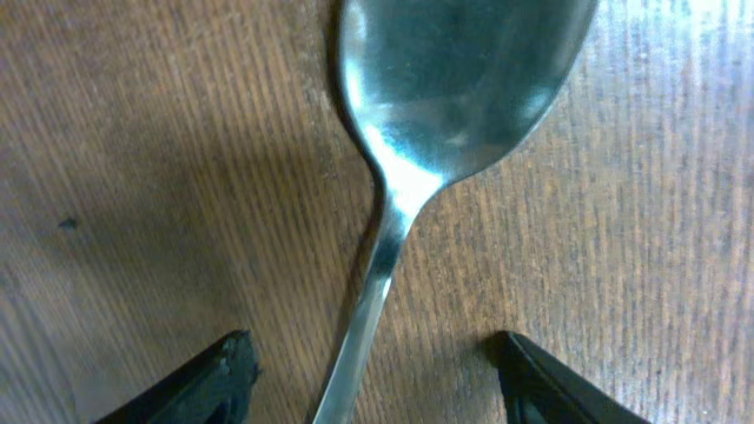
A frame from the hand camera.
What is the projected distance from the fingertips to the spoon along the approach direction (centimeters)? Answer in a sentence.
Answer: In the gripper's forward direction, the gap from the tips to the spoon measures 0.8 cm.
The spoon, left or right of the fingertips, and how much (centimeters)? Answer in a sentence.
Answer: The lateral move that lines the hand up with the spoon is 1.6 cm right.
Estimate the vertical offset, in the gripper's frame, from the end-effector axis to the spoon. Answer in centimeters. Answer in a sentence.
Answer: In the eye-in-hand camera, the up/down gap between the gripper's aim and the spoon is 6.6 cm up.
